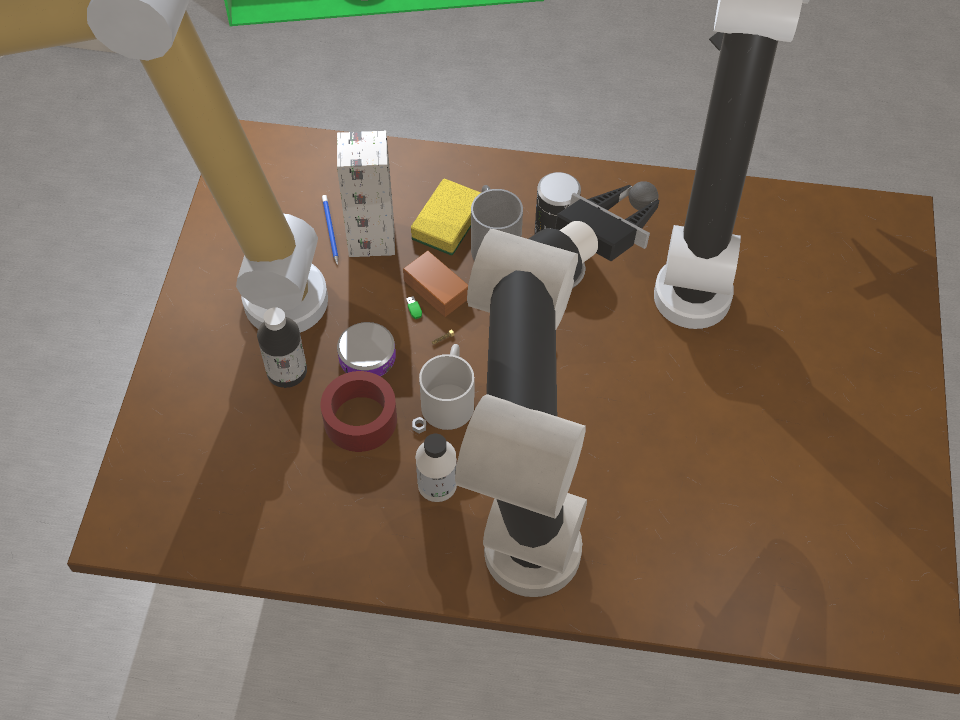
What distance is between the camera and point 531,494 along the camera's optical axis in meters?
1.274

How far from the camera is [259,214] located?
68.08 inches

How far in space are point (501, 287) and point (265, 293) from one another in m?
0.490

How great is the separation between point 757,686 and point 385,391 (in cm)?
94.8

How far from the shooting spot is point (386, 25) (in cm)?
317.5

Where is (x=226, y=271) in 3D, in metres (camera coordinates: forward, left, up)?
(1.981, 0.396, 0.138)

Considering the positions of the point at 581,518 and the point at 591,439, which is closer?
the point at 581,518

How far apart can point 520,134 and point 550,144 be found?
7.6 cm

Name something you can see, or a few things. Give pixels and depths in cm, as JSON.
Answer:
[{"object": "pen", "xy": [330, 228], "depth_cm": 201.8}, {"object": "sponge", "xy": [445, 217], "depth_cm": 200.0}]

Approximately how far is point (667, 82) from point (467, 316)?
1.372 m

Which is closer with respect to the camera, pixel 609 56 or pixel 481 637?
pixel 481 637

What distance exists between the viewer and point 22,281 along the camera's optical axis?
2.741 m

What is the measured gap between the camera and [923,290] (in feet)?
6.457

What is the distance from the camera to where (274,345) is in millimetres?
1780

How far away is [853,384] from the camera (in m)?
1.875

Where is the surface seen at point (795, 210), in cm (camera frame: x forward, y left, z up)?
(205.3, -51.1, 24.2)

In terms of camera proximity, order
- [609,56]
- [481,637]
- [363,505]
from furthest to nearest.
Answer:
[609,56], [481,637], [363,505]

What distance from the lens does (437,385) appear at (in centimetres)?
186.2
